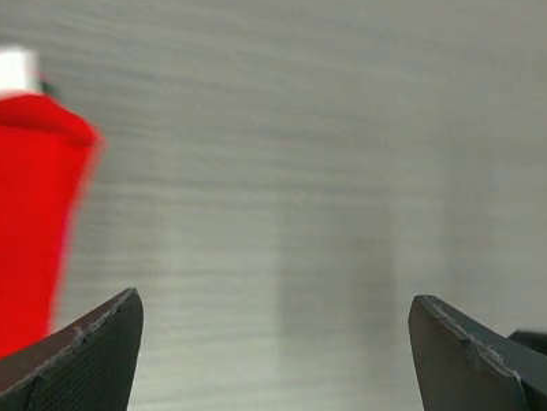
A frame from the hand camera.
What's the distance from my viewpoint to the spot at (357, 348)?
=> 43.8 cm
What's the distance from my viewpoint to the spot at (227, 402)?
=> 39.3 cm
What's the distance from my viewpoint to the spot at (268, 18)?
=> 43.8 cm
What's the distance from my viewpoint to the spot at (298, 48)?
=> 44.5 cm
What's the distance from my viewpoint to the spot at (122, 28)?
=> 39.3 cm
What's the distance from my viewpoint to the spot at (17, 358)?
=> 9.8 cm
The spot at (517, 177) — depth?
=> 52.5 cm
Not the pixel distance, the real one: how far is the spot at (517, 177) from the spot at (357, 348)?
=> 24.2 cm
